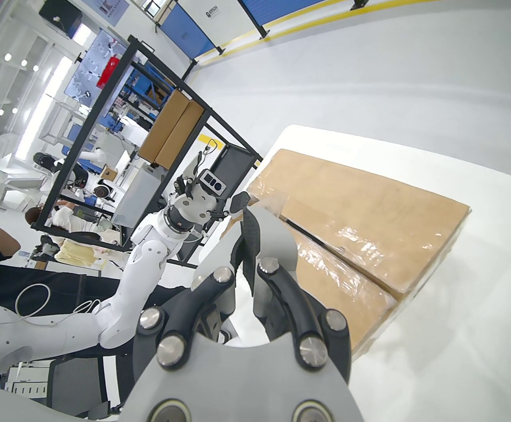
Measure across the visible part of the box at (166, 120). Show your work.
True size: about 29.4 cm
Edges: (144, 158), (182, 94)
Apparent size = sqrt((182 - 144)^2 + (158 - 94)^2) = 74 px
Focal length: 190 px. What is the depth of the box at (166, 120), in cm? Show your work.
Distance from the camera = focal length * true size / apparent size = 190 * 29.4 / 74 = 75.5 cm
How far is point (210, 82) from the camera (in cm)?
246.2
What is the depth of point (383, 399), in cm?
28.5
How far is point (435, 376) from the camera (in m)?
0.26
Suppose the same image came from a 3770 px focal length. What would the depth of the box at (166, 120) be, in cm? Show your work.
Distance from the camera = focal length * true size / apparent size = 3770 * 29.4 / 74 = 1497.8 cm
